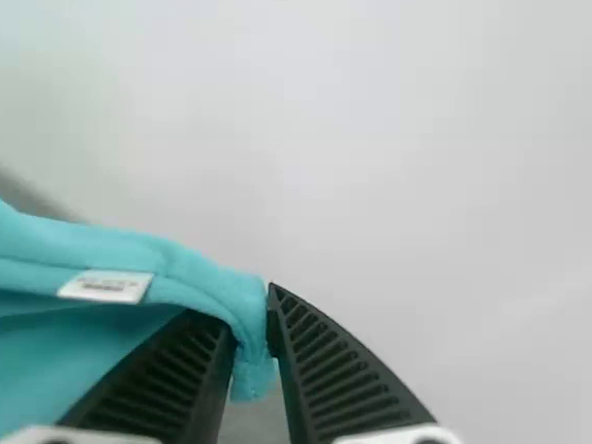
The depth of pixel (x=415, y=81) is 46 cm.
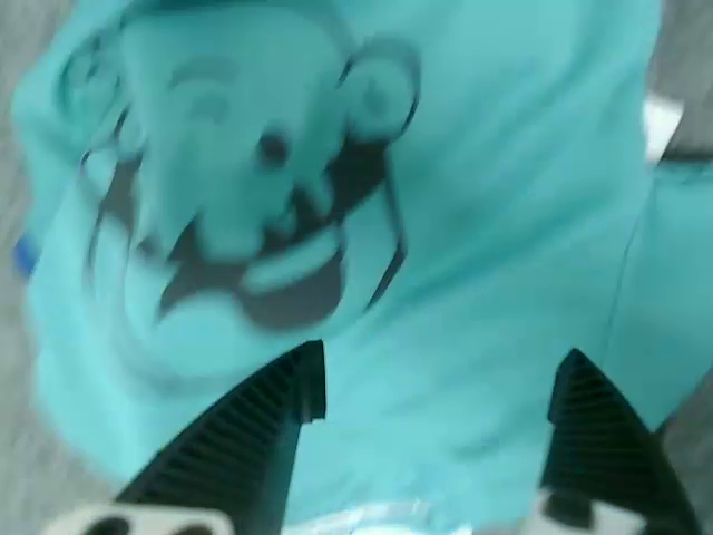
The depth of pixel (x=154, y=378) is 26 cm.
